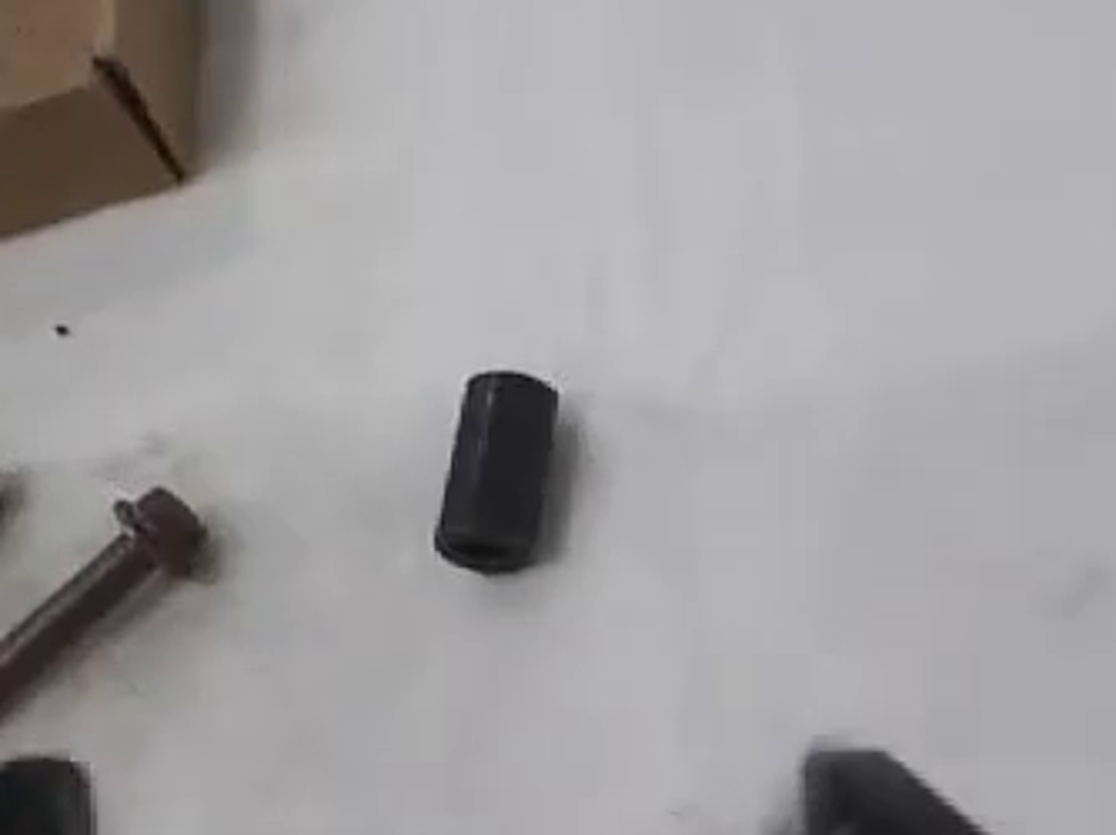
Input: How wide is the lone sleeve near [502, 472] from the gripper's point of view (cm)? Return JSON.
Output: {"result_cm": 1.9}
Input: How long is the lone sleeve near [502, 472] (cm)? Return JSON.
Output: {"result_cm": 3.6}
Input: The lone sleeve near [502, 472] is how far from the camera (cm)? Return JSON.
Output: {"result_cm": 28.6}
